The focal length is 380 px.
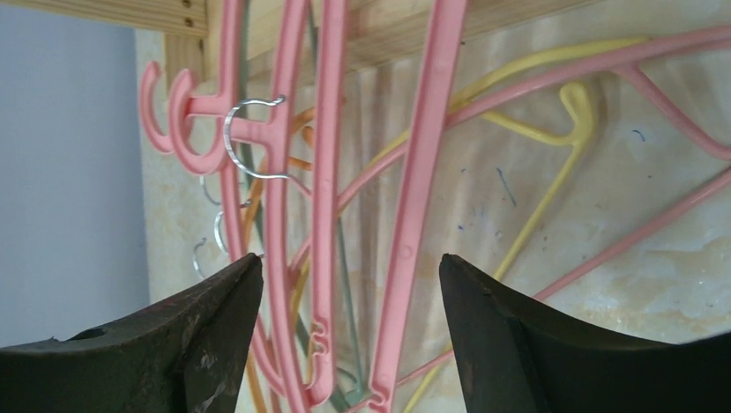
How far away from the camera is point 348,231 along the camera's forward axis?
312 millimetres

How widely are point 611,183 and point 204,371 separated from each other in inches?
7.25

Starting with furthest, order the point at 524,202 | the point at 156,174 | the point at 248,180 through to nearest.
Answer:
the point at 156,174 → the point at 248,180 → the point at 524,202

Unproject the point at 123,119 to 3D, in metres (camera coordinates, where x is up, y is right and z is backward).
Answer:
(0.172, -0.478, -0.743)

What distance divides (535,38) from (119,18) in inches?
16.71

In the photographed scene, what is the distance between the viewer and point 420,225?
19.1 centimetres

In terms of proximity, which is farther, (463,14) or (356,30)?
(356,30)

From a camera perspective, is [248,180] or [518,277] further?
[248,180]

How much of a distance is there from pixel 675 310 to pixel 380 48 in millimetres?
208

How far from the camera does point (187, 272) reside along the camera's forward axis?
1.939 feet

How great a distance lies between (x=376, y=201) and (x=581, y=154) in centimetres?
14.3

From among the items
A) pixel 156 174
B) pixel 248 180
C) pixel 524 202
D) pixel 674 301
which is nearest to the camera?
pixel 674 301

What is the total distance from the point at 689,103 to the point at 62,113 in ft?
2.84

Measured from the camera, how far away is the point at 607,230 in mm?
180

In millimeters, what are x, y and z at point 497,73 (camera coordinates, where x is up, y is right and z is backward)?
(66, 66, -190)

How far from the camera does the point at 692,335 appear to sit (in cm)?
16.0

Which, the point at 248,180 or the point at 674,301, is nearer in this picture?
the point at 674,301

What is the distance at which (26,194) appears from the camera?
2.126ft

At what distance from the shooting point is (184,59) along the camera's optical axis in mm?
465

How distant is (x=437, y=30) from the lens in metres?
0.17

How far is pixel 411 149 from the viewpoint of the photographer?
0.19 m

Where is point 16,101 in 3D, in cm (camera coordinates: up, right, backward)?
(17.7, -59.0, -63.5)

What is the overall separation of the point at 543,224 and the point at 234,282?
0.16m
